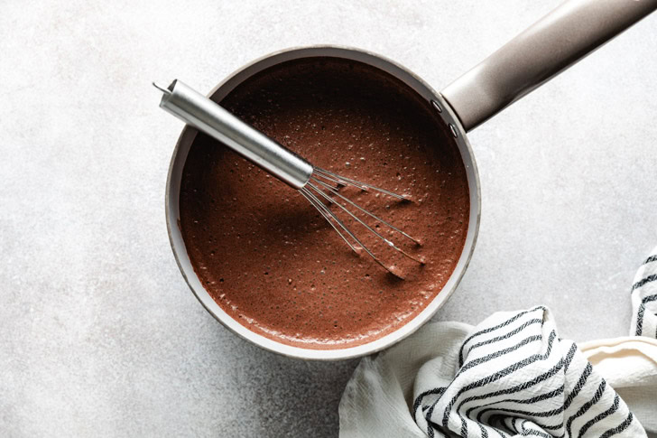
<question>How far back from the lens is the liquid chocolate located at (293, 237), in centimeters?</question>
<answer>55.9 cm</answer>
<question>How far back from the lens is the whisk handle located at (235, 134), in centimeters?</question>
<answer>50.9 cm</answer>
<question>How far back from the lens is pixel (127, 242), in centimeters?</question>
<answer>61.3 cm</answer>
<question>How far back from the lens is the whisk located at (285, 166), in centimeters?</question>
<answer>51.9 cm</answer>
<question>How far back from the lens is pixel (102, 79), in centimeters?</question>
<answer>62.0 cm</answer>
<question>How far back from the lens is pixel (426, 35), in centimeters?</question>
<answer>61.9 cm</answer>
